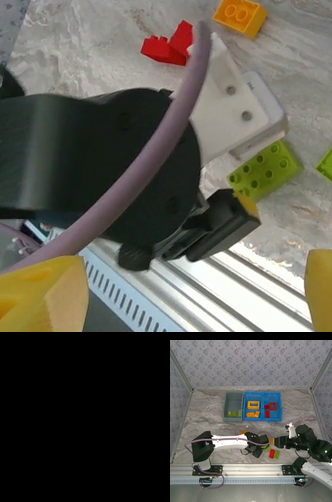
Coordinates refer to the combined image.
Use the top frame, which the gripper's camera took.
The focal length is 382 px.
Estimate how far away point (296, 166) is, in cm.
32.2
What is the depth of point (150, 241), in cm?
13.7
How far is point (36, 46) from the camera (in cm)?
67.0
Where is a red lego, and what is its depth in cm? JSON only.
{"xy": [168, 47], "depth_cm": 42.6}
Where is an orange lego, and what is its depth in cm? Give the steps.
Pixel: (239, 15)
Edge pixels: (234, 30), (248, 0)
Size in the image = sqrt((248 - 234)^2 + (30 - 0)^2) = 33 px
Actual size ≈ 3.3 cm
Depth = focal length * actual size / size in the image = 382 * 3.3 / 33 = 38.2 cm
